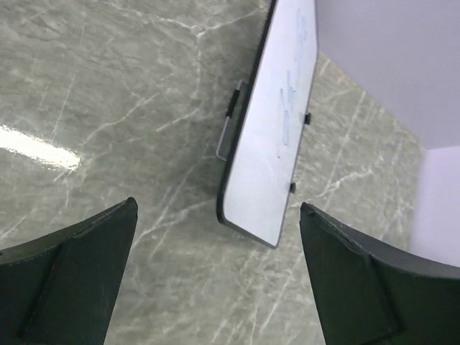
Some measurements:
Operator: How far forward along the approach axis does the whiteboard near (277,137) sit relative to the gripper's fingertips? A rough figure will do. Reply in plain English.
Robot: The gripper's remaining advance to be level with the whiteboard near (277,137) is 194mm.
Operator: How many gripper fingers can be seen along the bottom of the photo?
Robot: There are two gripper fingers.
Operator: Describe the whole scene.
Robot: A white board with a dark edge and faint bluish marks is on a grey, marble-patterned surface. A large pale lilac object fills the upper right corner, and a bright streak of reflected light shows on the left. Dark gripper parts reach in from the bottom corners.
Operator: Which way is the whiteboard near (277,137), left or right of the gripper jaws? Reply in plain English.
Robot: For alignment with the whiteboard near (277,137), the direction of travel is right.
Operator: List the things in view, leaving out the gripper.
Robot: White board with dark edge, pale lilac object, grey veined surface
